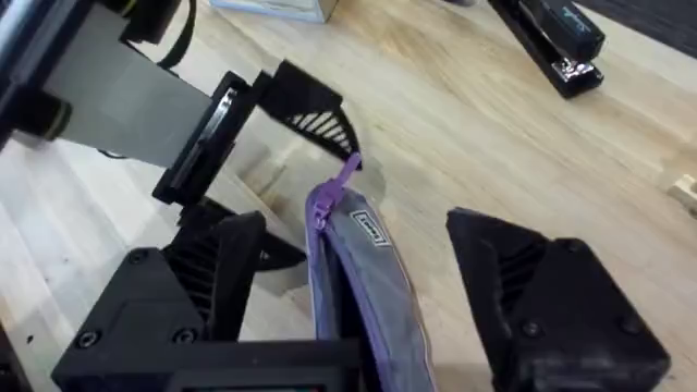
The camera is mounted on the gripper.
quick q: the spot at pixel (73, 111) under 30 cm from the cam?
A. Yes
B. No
A.
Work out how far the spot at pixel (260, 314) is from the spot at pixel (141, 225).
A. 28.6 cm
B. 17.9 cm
B.
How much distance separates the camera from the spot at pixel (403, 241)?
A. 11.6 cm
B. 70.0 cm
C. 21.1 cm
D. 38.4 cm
D.
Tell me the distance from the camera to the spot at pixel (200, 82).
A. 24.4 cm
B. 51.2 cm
B.
